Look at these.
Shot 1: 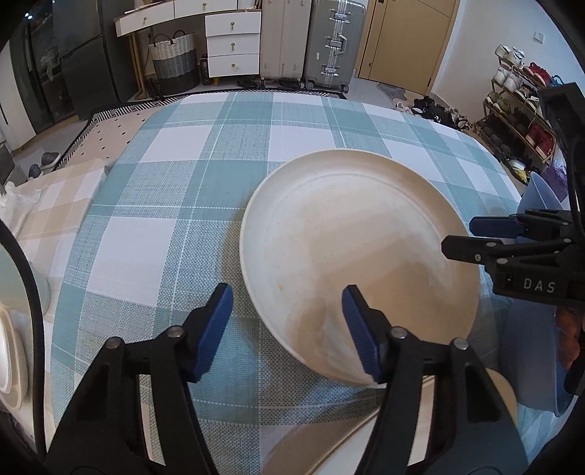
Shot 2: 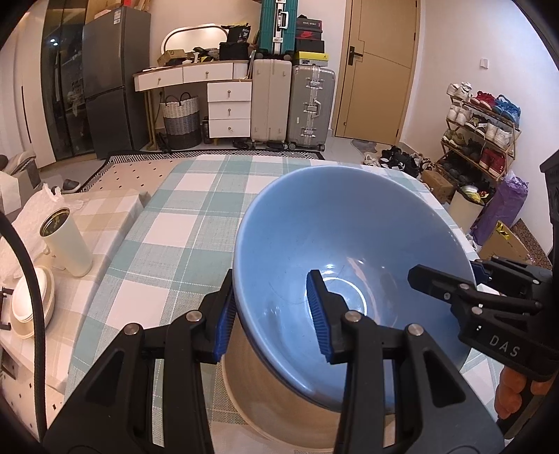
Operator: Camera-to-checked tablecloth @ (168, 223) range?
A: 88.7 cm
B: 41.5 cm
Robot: B
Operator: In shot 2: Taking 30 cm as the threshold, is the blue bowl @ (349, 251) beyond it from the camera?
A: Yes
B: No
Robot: B
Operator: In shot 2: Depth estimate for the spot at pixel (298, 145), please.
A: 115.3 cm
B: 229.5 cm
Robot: B
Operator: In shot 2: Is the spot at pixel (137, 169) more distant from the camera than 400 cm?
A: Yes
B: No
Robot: B
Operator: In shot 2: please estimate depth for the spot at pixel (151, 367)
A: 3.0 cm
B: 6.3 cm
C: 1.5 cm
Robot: B
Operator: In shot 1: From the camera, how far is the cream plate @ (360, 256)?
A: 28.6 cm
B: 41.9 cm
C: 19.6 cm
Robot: C
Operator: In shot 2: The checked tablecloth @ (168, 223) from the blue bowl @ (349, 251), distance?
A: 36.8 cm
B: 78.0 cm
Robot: A
